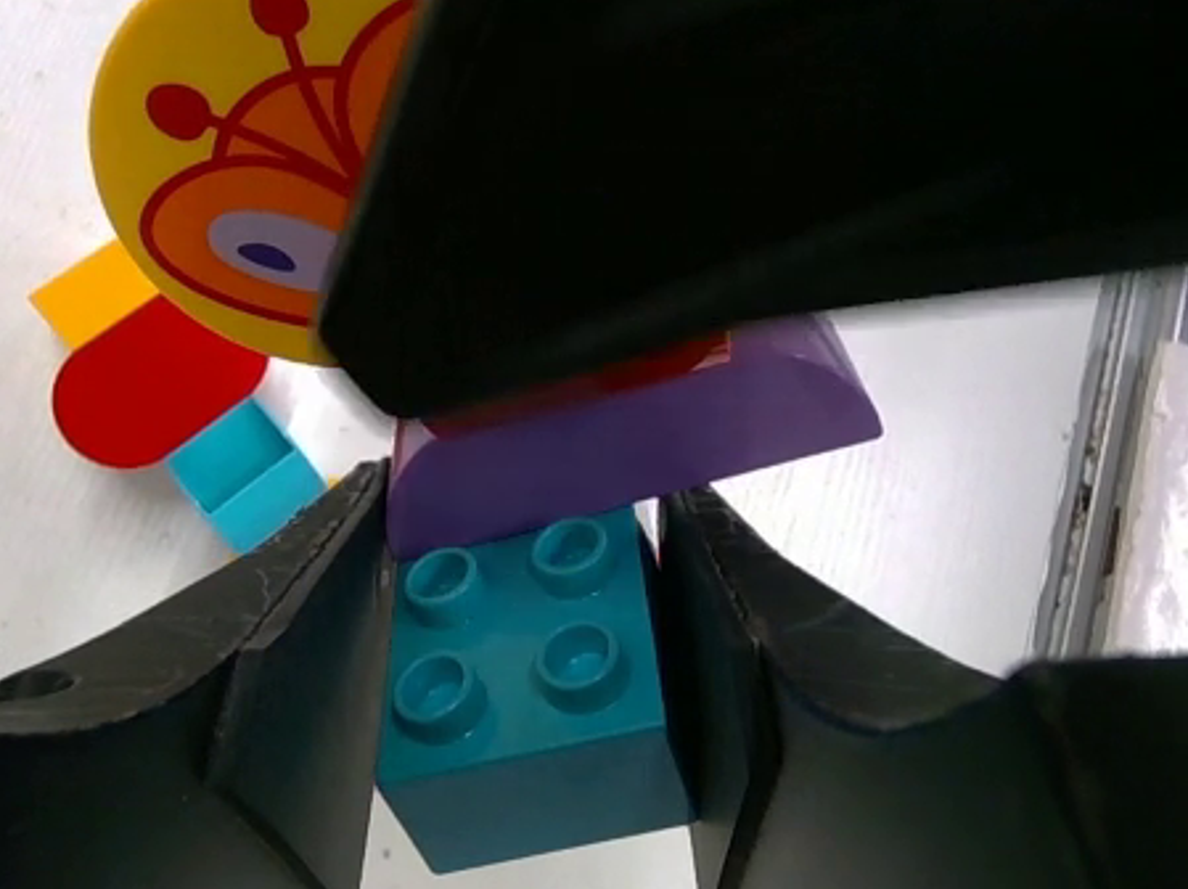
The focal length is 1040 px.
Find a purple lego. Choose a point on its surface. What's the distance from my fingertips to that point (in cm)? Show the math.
Where the fingertips would meet: pixel (527, 490), depth: about 14.9 cm
Purple lego: pixel (787, 400), depth: about 11.8 cm
Ahead = object depth - fingertip depth = 11.8 - 14.9 = -3.1 cm
Right of the fingertips: about 3.1 cm
Down from the fingertips: about -1.4 cm
Straight-line distance = sqrt(ahead^2 + right^2 + down^2) = sqrt((-3.1)^2 + 3.1^2 + (-1.4)^2) = 4.6 cm
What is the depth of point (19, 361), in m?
0.334
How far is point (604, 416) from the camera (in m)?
0.120
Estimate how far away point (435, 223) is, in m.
0.066
